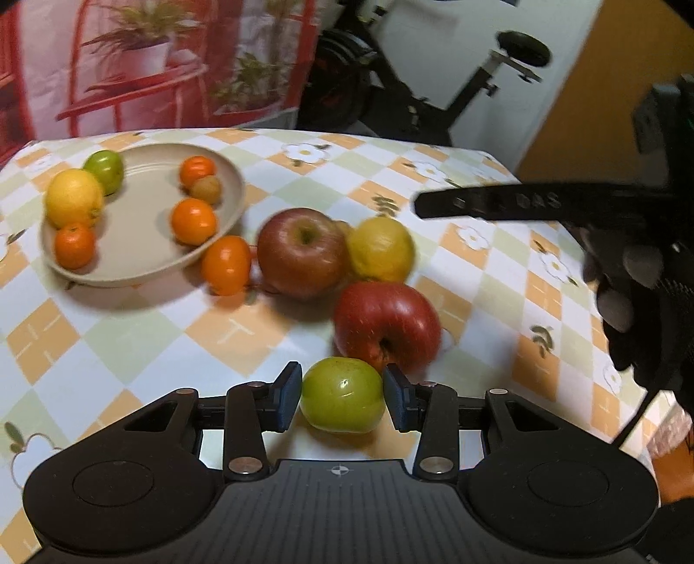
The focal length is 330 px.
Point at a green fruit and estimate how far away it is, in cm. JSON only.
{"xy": [343, 395], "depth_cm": 13.8}
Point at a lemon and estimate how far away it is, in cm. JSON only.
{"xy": [75, 198], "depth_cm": 18.8}
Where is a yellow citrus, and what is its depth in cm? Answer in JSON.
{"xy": [381, 250], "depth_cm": 22.6}
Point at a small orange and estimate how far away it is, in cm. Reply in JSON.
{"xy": [227, 265], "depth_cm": 20.6}
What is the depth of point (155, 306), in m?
0.205
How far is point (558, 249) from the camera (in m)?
0.405
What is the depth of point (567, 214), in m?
0.115
